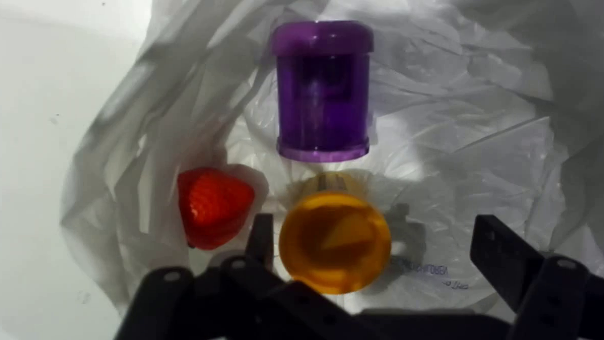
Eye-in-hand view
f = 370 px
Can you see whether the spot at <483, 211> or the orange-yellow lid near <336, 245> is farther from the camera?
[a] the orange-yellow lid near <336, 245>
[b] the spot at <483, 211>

b

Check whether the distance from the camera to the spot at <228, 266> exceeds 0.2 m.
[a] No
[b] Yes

a

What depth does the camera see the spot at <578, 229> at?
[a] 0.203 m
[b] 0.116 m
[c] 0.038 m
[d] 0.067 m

a

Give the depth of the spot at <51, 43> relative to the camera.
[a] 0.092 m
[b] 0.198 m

b

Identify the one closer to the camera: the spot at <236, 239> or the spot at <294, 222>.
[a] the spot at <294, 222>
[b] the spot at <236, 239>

a

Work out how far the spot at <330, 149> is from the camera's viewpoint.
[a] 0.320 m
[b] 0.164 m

b

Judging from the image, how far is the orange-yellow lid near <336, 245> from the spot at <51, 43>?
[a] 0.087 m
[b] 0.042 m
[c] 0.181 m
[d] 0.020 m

c

